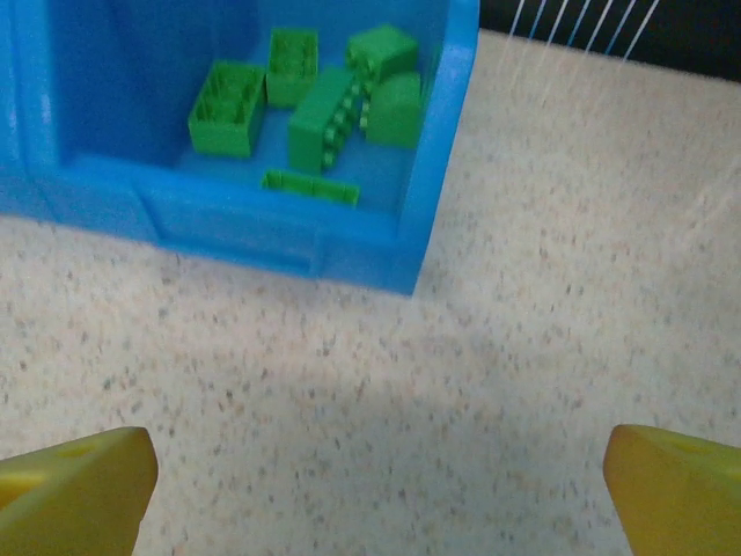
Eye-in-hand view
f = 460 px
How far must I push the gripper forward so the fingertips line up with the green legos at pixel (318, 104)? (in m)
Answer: 0.198 m ahead.
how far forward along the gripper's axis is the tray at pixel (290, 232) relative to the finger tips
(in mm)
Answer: The tray at pixel (290, 232): 89 mm.
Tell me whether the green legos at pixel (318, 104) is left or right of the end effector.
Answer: Left, as far as I can tell.
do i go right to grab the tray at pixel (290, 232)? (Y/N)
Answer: N
